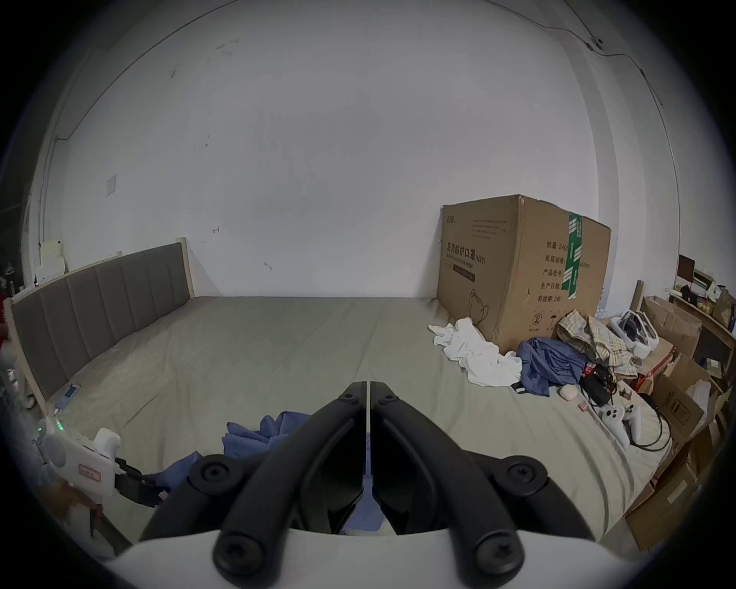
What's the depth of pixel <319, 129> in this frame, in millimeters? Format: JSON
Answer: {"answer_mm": 892}
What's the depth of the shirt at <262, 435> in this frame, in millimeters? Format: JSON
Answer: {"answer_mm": 321}
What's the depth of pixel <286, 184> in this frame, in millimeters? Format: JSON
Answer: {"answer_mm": 983}
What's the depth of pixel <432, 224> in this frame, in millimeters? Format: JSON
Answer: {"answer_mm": 1064}
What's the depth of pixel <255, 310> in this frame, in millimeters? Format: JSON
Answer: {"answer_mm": 946}
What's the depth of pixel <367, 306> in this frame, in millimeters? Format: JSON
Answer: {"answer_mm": 1018}
